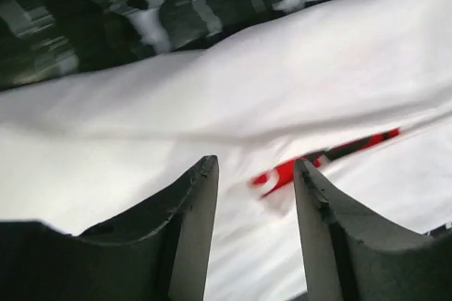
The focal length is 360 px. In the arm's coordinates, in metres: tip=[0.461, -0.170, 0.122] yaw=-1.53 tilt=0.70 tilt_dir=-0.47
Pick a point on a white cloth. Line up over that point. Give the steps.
White cloth: at (442, 54)
Where the gripper would land: (201, 112)
Offset right in the picture ≈ 0.208 m
Offset up in the picture ≈ 0.033 m
Picture right, in the arm's axes = (cos(yaw), sin(yaw)) = (cos(-1.53), sin(-1.53)) = (0.041, -0.999)
Picture up, in the arm's axes = (-sin(yaw), cos(yaw)) = (0.999, 0.041)
Move = offset right * picture right + offset up * picture up = 0.208 * (0.041, -0.999) + 0.033 * (0.999, 0.041) = (0.041, -0.206) m
Goal = tip + move = (0.461, -0.170) + (0.041, -0.206) = (0.502, -0.376) m
Distance to move = sqrt(0.041^2 + (-0.206)^2) = 0.210 m
Lined up already (within 0.02 m)? 0.210 >= 0.02, so no
